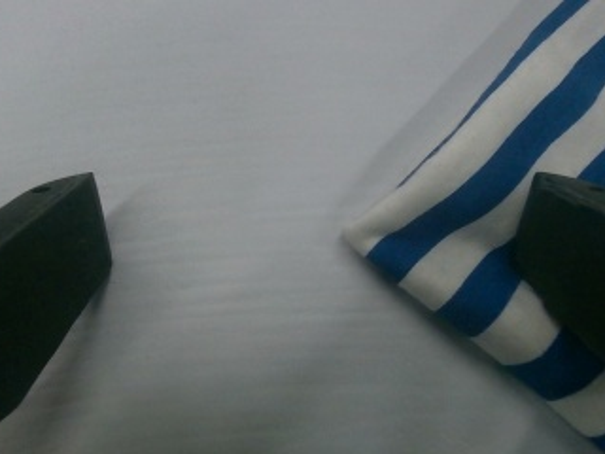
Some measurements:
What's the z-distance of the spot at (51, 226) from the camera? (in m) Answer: 0.065 m.
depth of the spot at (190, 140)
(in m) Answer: 0.103 m.
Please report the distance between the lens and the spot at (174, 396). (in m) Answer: 0.083 m.
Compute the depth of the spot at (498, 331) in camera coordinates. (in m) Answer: 0.083 m.
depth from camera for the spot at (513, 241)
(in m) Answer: 0.082 m.
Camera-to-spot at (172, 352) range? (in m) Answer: 0.085 m.
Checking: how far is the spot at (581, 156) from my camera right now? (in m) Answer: 0.091 m.
